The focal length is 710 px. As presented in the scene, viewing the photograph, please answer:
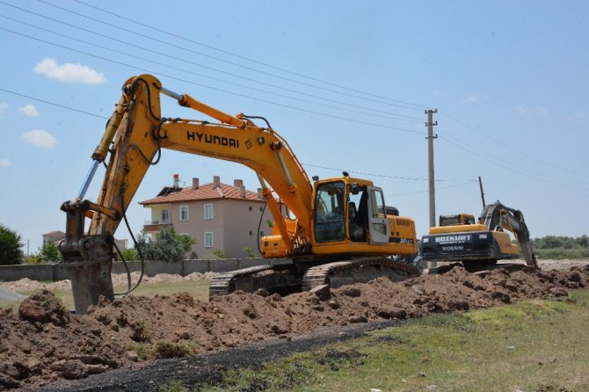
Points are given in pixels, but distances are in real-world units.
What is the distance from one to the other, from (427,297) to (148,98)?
293 inches

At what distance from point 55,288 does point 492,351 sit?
79.9ft

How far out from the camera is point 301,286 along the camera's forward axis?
58.7 ft

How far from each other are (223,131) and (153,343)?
5.81m

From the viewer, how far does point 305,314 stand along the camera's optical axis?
44.4 ft

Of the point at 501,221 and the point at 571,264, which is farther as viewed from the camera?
the point at 571,264

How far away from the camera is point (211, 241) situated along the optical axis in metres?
66.4

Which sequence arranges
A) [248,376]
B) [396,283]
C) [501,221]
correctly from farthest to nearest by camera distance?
[501,221] > [396,283] > [248,376]

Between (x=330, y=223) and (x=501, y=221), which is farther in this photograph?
(x=501, y=221)

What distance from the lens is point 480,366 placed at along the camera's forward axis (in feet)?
30.1

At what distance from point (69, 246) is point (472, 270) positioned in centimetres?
1535

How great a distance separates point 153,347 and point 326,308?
15.2ft

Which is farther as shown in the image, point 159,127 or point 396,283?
point 396,283

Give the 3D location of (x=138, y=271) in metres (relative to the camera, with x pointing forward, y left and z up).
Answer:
(36.06, 7.89, -3.80)

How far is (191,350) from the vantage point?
34.0 ft

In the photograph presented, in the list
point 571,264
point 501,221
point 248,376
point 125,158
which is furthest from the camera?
point 571,264

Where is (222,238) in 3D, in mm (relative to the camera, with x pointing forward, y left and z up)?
(65500, 6580, -3916)

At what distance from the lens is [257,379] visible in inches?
325

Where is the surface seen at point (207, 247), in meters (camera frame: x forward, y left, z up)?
(66.50, 8.07, -4.80)

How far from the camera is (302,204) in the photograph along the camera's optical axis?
17.2 meters

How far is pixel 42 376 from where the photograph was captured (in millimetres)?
8531

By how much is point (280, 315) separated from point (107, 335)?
12.3 feet

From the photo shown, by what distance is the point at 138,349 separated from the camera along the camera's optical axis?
1001 centimetres
